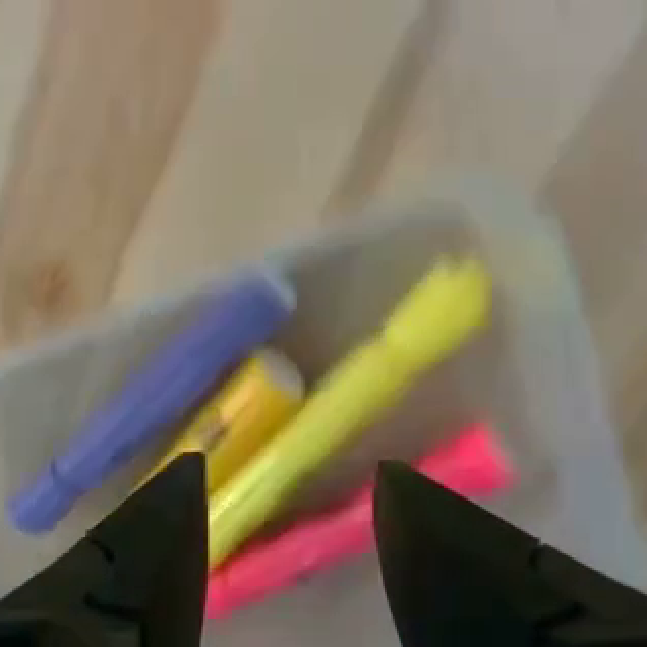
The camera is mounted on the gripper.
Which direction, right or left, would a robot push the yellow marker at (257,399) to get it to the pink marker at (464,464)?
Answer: right
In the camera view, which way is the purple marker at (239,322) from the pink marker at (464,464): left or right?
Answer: left
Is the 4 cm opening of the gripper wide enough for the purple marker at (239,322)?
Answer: yes
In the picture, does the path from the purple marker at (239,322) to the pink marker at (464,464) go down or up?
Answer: down
